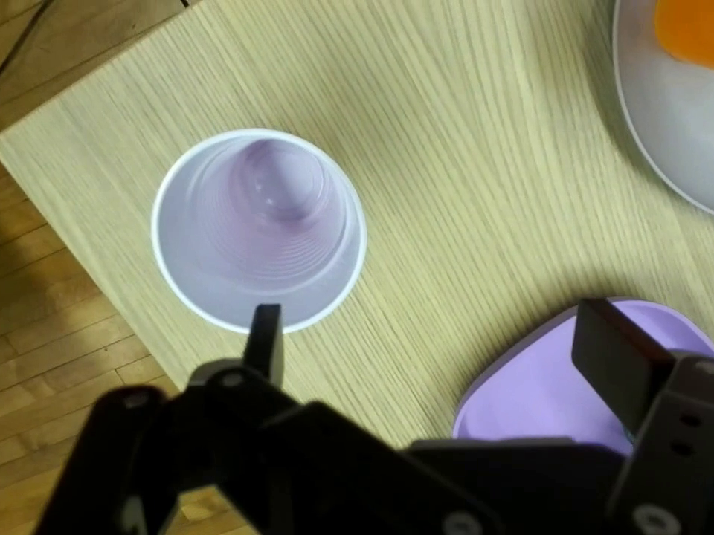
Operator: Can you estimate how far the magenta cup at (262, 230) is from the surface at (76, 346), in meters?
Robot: about 1.055m
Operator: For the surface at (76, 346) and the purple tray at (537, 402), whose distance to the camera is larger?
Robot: the surface at (76, 346)
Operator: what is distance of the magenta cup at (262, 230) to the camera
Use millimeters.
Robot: about 330mm
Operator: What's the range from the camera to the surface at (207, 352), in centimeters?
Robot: about 38.4cm
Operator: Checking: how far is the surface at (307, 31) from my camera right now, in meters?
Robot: about 0.313m
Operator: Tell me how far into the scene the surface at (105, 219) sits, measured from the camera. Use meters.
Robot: about 0.346m
